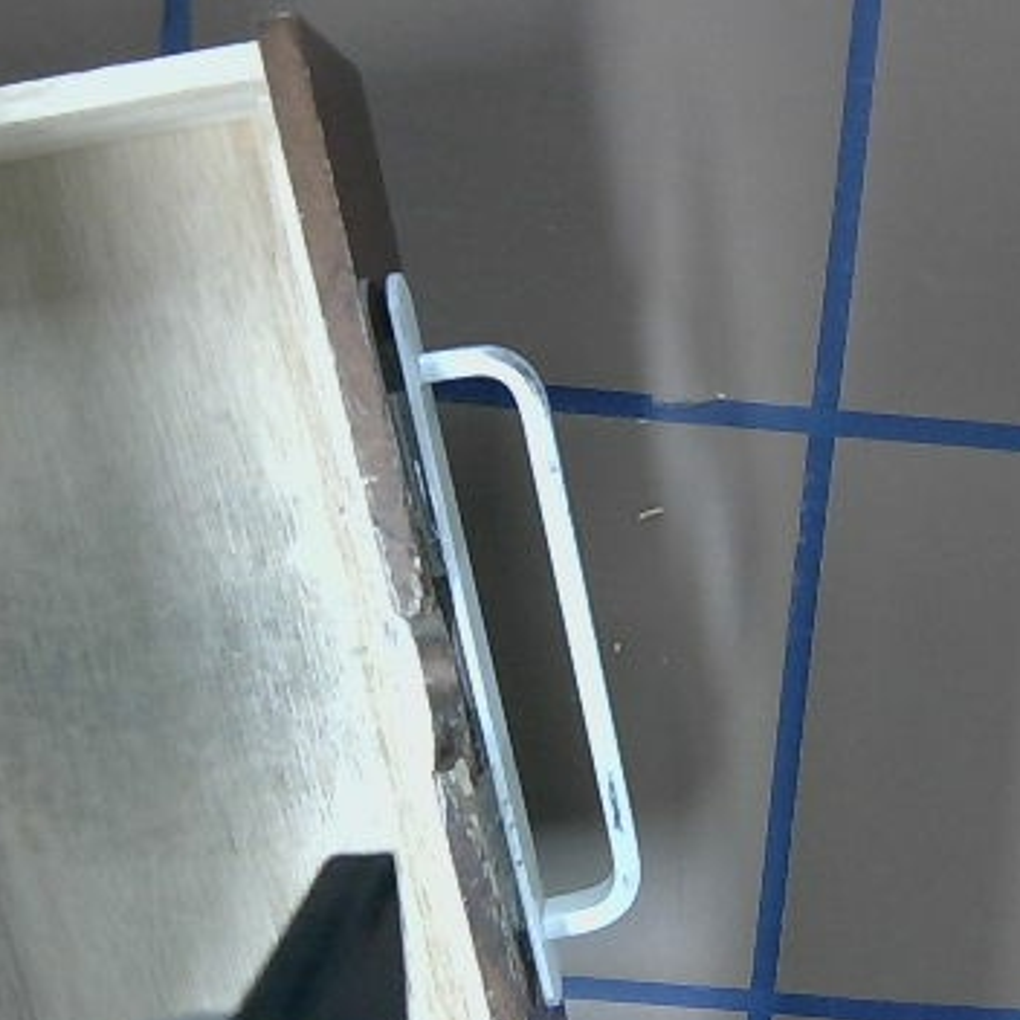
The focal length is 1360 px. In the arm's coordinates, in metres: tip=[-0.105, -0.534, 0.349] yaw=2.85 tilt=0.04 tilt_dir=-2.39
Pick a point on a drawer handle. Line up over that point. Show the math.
Drawer handle: pixel (575, 914)
Spot straight below the gripper: (743, 492)
Error right in the image ≈ -0.058 m
Error up in the image ≈ -0.130 m
Image right, in the arm's axes = (cos(yaw), sin(yaw)) = (cos(2.85), sin(2.85)) = (-0.958, 0.287)
Image up, in the arm's axes = (-sin(yaw), cos(yaw)) = (-0.287, -0.958)
Move = error right * image right + error up * image up = -0.058 * (-0.958, 0.287) + (-0.130) * (-0.287, -0.958) = (0.093, 0.108) m
New position = tip + move = (-0.105, -0.534) + (0.093, 0.108) = (-0.012, -0.426) m
Length of the move = sqrt(0.093^2 + 0.108^2) = 0.143 m
Already lined up (within 0.02 m)? 0.143 >= 0.02, so no
